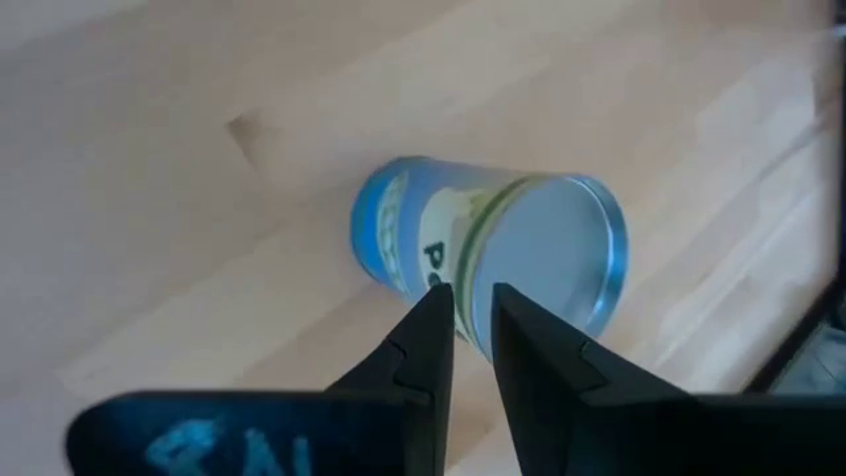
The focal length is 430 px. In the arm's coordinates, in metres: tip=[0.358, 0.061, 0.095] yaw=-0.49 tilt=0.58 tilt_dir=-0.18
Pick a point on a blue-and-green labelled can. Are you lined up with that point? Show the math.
Blue-and-green labelled can: at (489, 245)
Going straight down, the gripper lands at: (323, 240)
Offset right in the image ≈ 0.018 m
Offset up in the image ≈ 0.012 m
Image right, in the arm's axes = (cos(yaw), sin(yaw)) = (cos(-0.49), sin(-0.49)) = (0.882, -0.471)
Image up, in the arm's axes = (-sin(yaw), cos(yaw)) = (0.471, 0.882)
Move = offset right × image right + offset up × image up = 0.018 × (0.882, -0.471) + 0.012 × (0.471, 0.882) = (0.022, 0.002) m
Goal = tip + move = (0.358, 0.061) + (0.022, 0.002) = (0.380, 0.063) m
Distance to move = √(0.022² + 0.002²) = 0.022 m
Lined up (within 0.02 m)? 0.022 ≥ 0.02, so no
